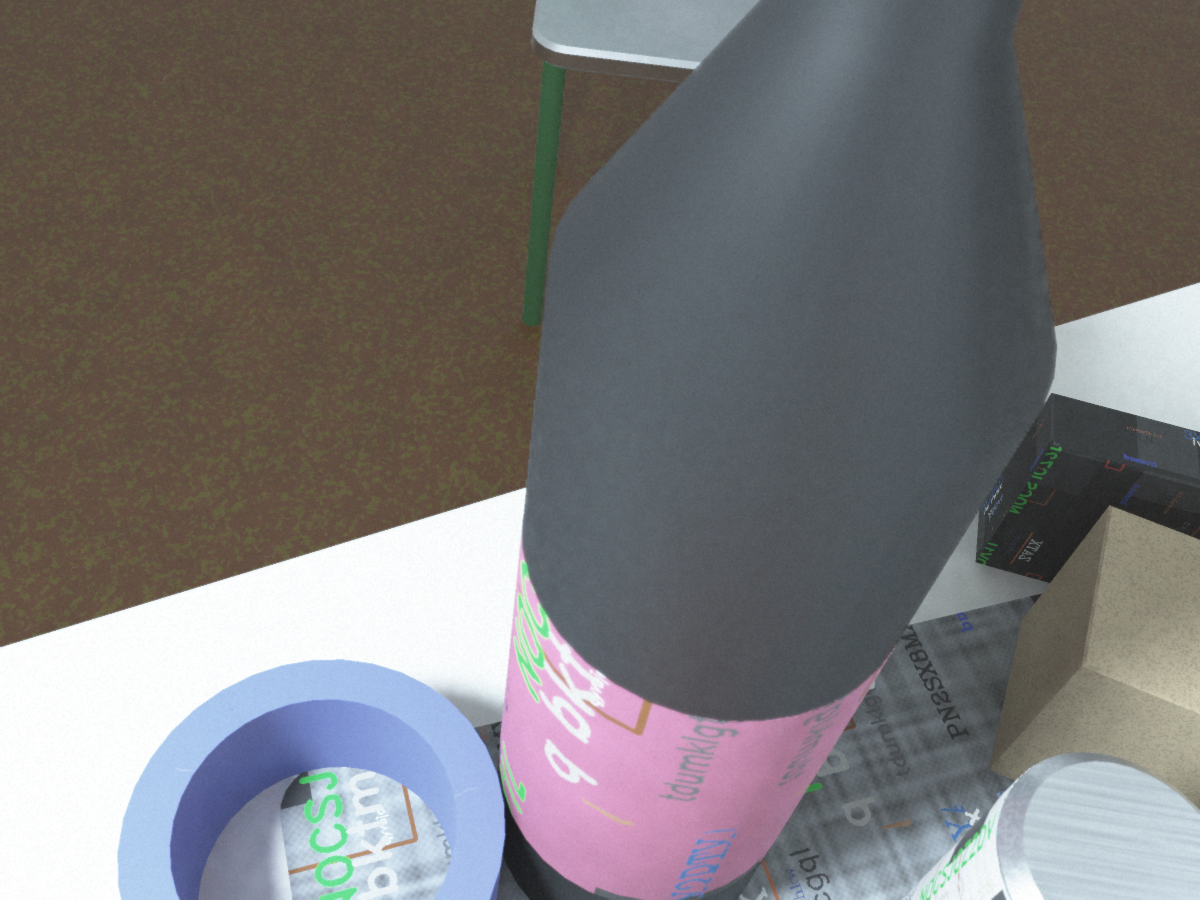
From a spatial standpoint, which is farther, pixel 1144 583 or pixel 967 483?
pixel 1144 583

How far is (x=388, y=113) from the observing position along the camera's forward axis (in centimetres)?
198.2

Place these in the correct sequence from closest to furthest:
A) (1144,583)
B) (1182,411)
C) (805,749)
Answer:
(805,749) → (1144,583) → (1182,411)

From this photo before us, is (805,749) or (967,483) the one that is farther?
(805,749)

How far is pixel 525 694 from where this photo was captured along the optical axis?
28.1 cm

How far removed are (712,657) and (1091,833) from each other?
10.1cm

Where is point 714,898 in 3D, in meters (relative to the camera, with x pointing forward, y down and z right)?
(0.332, 0.127, 0.032)

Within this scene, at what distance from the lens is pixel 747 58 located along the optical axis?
0.535 feet

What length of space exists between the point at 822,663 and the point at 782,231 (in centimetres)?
9.2

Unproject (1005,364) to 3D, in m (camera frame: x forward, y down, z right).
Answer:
(0.177, -0.013, 0.061)

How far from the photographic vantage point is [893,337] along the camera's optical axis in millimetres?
166

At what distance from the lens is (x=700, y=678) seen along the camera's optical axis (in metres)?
0.223

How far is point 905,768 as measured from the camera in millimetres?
402

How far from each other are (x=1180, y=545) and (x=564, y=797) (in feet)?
0.725

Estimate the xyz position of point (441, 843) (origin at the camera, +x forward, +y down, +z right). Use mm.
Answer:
(368, 123, -50)

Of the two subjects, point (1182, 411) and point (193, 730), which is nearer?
point (193, 730)

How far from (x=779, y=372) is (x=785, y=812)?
6.62 inches

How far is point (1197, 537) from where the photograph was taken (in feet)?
1.368

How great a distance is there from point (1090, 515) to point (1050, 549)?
0.025 meters

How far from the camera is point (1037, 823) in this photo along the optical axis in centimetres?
25.1

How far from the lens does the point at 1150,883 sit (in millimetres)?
245

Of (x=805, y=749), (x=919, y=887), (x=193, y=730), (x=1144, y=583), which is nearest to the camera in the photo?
(x=805, y=749)

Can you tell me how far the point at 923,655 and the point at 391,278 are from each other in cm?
141.3
